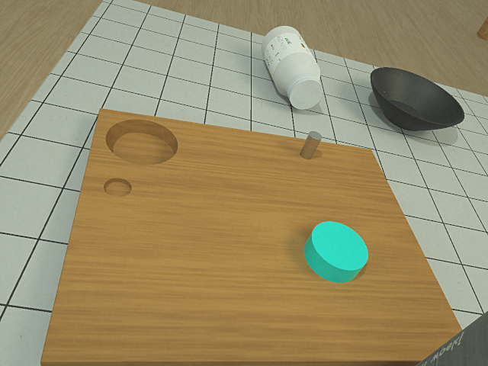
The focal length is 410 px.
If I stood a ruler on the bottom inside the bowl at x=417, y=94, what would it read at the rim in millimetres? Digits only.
24
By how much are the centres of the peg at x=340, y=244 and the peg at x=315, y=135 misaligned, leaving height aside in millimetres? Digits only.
93
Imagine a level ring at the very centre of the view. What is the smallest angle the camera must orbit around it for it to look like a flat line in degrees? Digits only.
41
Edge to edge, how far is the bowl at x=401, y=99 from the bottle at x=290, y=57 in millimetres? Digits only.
53
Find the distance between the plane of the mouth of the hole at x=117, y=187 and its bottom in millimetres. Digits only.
3
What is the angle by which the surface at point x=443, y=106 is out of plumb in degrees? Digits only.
42
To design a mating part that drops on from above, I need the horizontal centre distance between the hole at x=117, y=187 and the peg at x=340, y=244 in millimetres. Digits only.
130
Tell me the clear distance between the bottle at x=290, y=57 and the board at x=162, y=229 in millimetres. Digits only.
53
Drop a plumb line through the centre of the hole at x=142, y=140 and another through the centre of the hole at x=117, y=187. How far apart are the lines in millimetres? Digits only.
46
